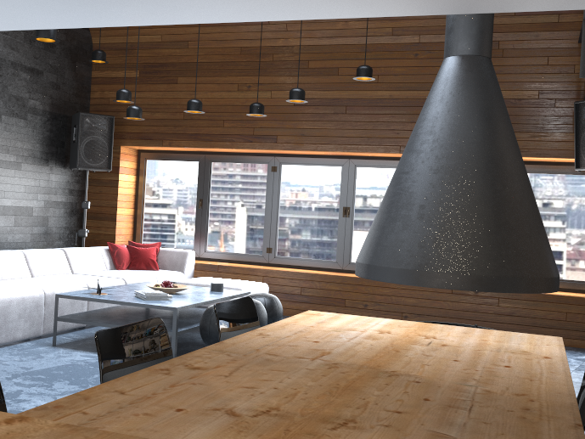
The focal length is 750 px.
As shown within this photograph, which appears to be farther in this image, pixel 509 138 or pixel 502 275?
pixel 509 138

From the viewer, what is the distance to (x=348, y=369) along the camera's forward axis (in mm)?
2383

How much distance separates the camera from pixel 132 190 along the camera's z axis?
10.00 m

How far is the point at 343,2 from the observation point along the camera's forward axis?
3672 mm

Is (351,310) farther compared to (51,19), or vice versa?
(351,310)

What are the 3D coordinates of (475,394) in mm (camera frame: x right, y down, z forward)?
(517, 495, 2162)

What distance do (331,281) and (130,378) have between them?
678cm

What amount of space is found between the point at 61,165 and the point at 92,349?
3837 mm

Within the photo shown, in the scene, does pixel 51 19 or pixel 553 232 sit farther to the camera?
pixel 553 232

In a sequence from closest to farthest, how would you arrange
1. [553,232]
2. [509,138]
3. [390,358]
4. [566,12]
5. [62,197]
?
[390,358]
[509,138]
[566,12]
[553,232]
[62,197]

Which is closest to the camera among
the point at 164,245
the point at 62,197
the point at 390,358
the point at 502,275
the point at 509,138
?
the point at 390,358

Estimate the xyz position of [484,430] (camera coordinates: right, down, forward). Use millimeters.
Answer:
(446, 493, 1783)

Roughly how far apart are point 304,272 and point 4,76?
405cm

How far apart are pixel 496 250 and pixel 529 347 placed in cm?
111

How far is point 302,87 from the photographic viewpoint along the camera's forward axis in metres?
8.90

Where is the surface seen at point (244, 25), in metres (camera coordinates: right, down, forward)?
(-0.57, -2.33, 9.03)

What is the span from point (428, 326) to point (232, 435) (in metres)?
2.05

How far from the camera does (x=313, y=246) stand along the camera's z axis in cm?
933

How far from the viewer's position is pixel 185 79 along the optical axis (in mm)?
9368

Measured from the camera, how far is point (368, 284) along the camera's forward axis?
28.3ft

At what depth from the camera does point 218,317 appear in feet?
9.81

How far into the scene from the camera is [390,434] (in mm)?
1696

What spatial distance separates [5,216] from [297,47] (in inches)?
154
